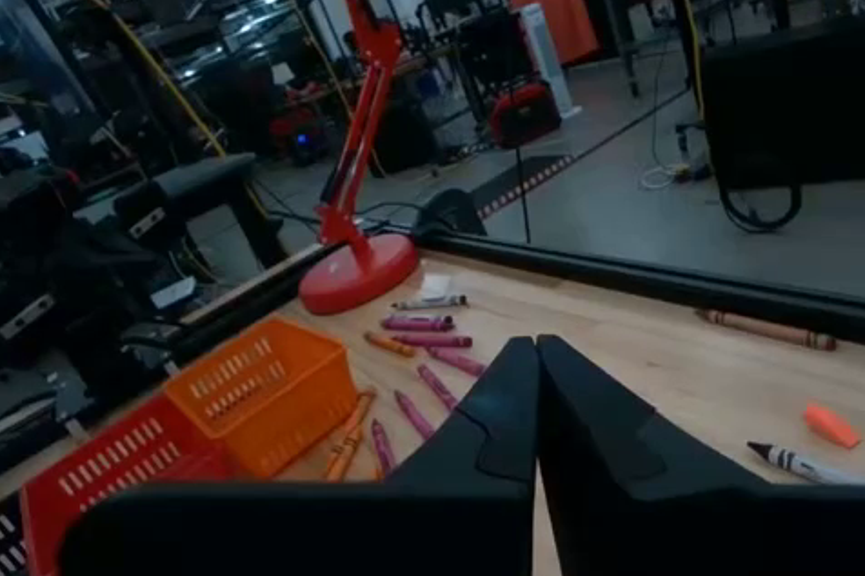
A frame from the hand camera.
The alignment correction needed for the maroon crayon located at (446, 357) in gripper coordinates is 0.039 metres left and 0.184 metres down.
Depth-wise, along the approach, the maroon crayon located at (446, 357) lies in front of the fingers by 0.324 metres.
